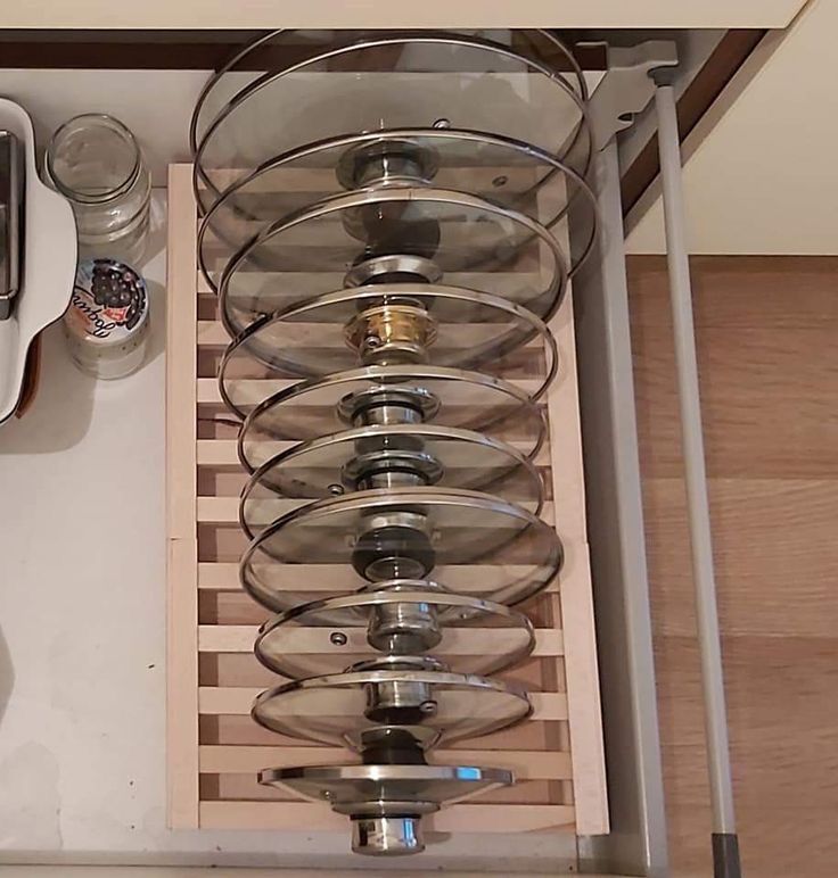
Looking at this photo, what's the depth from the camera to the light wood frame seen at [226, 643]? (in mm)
Around 1394 millimeters.
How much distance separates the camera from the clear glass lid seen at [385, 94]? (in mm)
Around 1289 millimeters.
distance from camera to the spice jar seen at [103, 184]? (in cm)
Around 145.8 centimeters.
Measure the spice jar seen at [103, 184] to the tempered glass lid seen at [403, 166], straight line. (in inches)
Around 10.8 inches.
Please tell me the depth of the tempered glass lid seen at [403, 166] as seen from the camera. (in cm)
Around 129.7 centimeters.
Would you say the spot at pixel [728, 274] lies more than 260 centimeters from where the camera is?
No.
